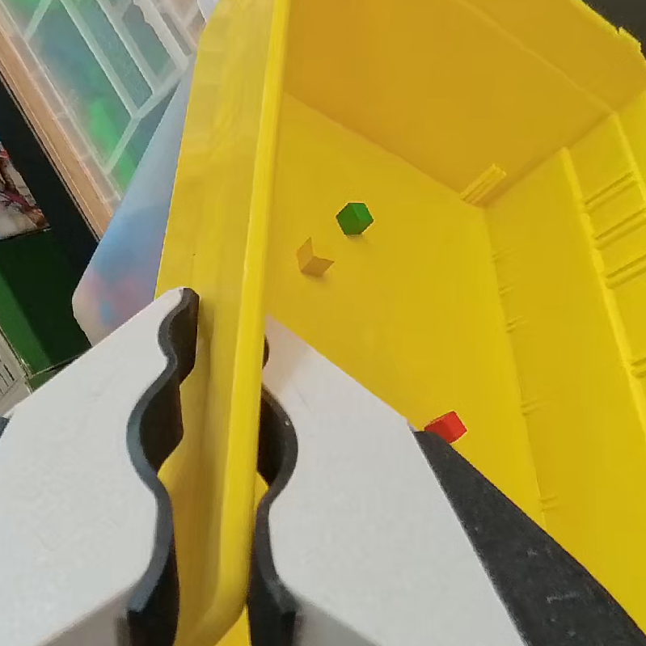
Estimate how far point 114,226 lies from point 586,154 in the physical scene. In cm, please. Number only. 31.5
Estimate depth: point 116,384. In cm, please. Number only. 9.8
Camera distance of point 196,613 in cm? Number only. 9.8
Estimate the camera's range to point 586,154. In cm, please. Number only. 35.7
What depth would a depth sensor at the camera report for point 198,154 in cm? Number only. 20.9
how far is it point 196,613 to point 116,384
In cm, please. Number only. 3.8
Less than 120 cm from the camera: is that where point 114,226 is? Yes or no? yes
